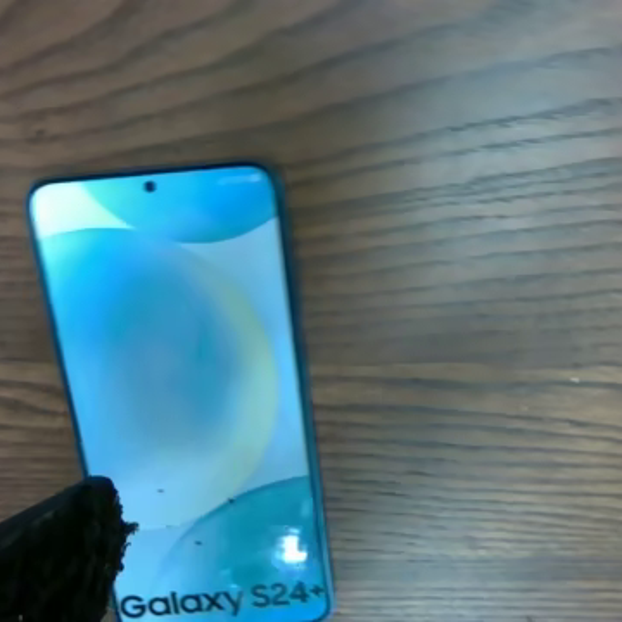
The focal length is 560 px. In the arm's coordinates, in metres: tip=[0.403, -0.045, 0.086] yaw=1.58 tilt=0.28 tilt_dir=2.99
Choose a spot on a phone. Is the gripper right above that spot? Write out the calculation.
Phone: at (163, 256)
Going straight down, the gripper lands at: (381, 364)
Gap right in the image ≈ -0.065 m
Gap up in the image ≈ 0.037 m
Image right, in the arm's axes = (cos(yaw), sin(yaw)) = (cos(1.58), sin(1.58)) = (-0.009, 1.000)
Image up, in the arm's axes = (-sin(yaw), cos(yaw)) = (-1.000, -0.009)
Move = gap right * image right + gap up * image up = -0.065 * (-0.009, 1.000) + 0.037 * (-1.000, -0.009) = (-0.036, -0.065) m
Target = tip + move = (0.403, -0.045) + (-0.036, -0.065) = (0.367, -0.110) m
Length of the move = sqrt((-0.036)^2 + (-0.065)^2) = 0.074 m
Lined up (within 0.02 m)? 0.074 >= 0.02, so no
